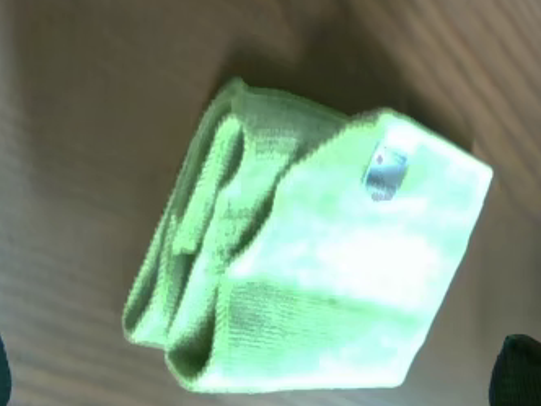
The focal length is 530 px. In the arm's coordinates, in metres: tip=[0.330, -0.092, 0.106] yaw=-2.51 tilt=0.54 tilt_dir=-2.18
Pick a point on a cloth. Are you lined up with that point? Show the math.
Cloth: at (308, 250)
Going straight down, the gripper lands at: (85, 183)
Gap right in the picture ≈ 0.074 m
Gap up in the picture ≈ -0.027 m
Picture right, in the arm's axes = (cos(yaw), sin(yaw)) = (cos(-2.51), sin(-2.51)) = (-0.807, -0.590)
Picture up, in the arm's axes = (-sin(yaw), cos(yaw)) = (0.590, -0.807)
Move = gap right × picture right + gap up × picture up = 0.074 × (-0.807, -0.590) + (-0.027) × (0.590, -0.807) = (-0.076, -0.022) m
Goal = tip + move = (0.330, -0.092) + (-0.076, -0.022) = (0.254, -0.114) m
Distance to move = √((-0.076)² + (-0.022)²) = 0.079 m
Lined up (within 0.02 m)? 0.079 ≥ 0.02, so no
